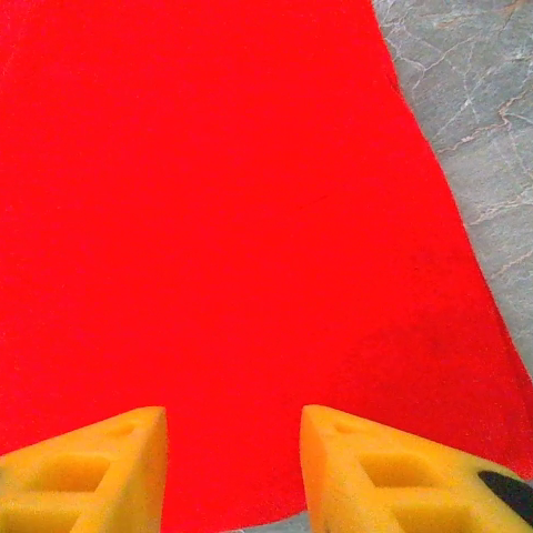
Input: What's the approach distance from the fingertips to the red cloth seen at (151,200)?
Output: 3.9 in
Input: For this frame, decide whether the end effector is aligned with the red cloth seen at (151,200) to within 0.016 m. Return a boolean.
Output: False
